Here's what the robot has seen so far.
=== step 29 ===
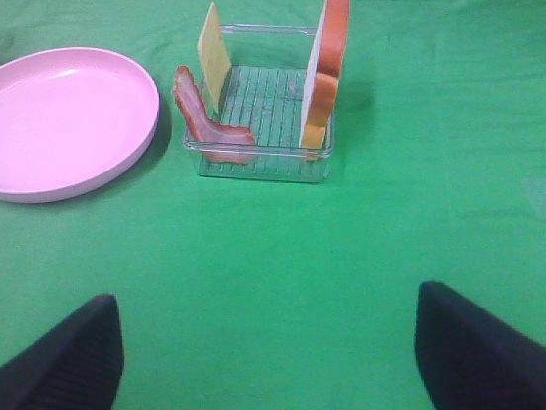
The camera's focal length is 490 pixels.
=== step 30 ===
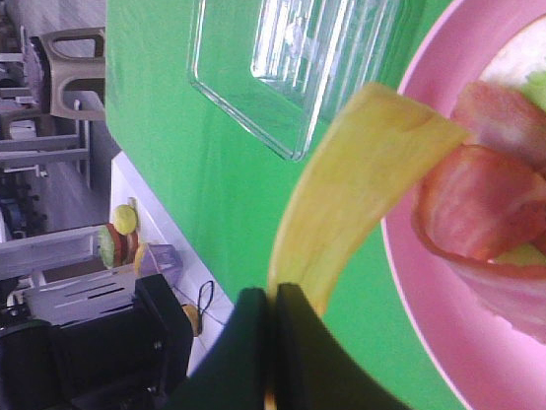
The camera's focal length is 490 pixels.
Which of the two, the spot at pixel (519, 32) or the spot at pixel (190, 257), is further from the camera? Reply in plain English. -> The spot at pixel (190, 257) is further away.
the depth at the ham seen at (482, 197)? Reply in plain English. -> The depth is 18.2 cm.
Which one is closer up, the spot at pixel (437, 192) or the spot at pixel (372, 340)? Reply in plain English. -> The closer one is the spot at pixel (437, 192).
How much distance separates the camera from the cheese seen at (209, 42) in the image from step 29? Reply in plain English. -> Around 49.6 cm.
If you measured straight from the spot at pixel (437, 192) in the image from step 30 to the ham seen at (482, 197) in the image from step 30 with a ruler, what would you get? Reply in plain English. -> The distance is about 1.7 cm.
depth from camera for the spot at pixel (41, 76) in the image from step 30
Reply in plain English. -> I'd say 191.5 cm.
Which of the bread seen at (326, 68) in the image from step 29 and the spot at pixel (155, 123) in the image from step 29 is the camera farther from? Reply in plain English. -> It would be the spot at pixel (155, 123) in the image from step 29.
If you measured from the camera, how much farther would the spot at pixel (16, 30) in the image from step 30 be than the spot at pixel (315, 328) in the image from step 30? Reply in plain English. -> Around 376.0 cm, I think.
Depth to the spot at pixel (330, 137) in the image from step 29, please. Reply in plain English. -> Roughly 44.4 cm.
